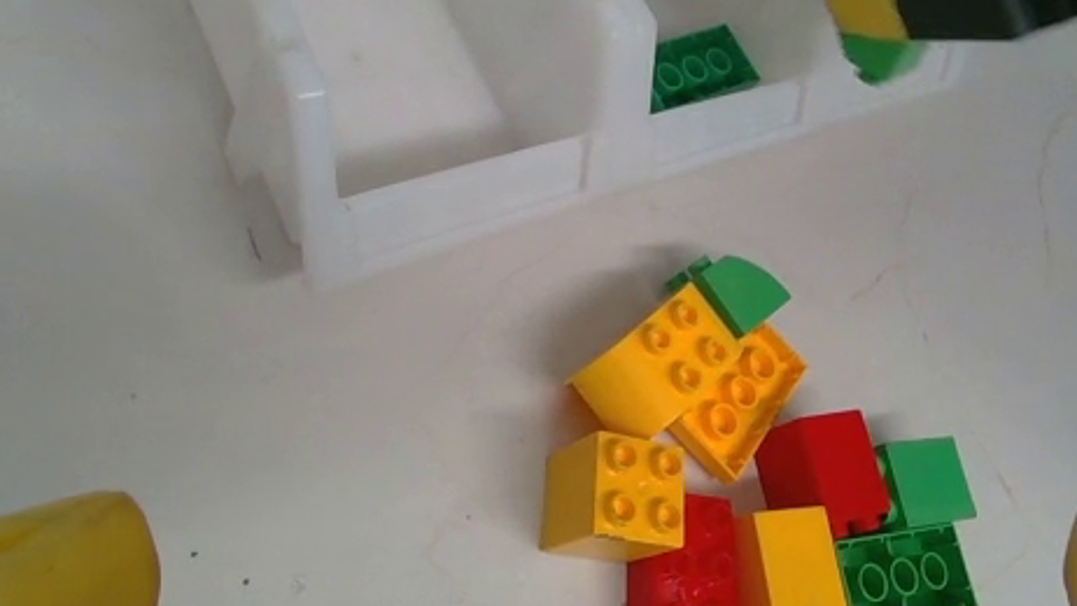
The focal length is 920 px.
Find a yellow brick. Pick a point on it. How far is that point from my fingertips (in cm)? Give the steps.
Where the fingertips would meet: pixel (608, 538), depth ≈ 9.4 cm
Yellow brick: pixel (616, 488), depth ≈ 27.9 cm
Forward = object depth - fingertip depth = 27.9 - 9.4 = 18.5 cm
Right of the fingertips ≈ 0.6 cm
Down from the fingertips ≈ 5.4 cm
Total distance = √(forward² + right² + down²) = √(18.5² + 0.6² + 5.4²) = 19.3 cm
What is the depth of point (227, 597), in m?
0.252
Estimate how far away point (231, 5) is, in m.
0.295
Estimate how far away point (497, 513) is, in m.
0.297
